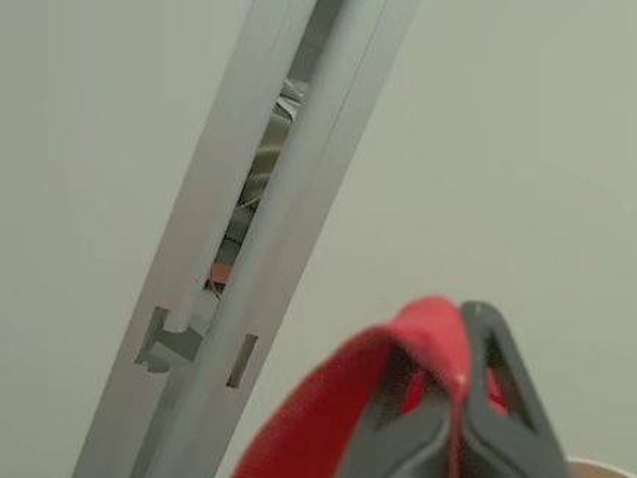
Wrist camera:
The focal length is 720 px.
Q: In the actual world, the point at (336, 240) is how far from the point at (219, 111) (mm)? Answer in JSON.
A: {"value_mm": 100}
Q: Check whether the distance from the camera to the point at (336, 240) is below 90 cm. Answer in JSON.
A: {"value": true}
